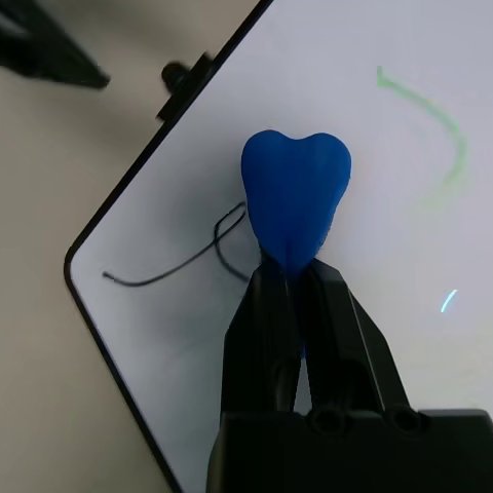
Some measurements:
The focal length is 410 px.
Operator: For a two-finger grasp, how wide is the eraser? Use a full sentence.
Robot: To fit around the eraser, the fingers should spread 27 mm.
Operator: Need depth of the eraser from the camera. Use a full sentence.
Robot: As far as I can tell, the eraser is 119 mm from the camera.
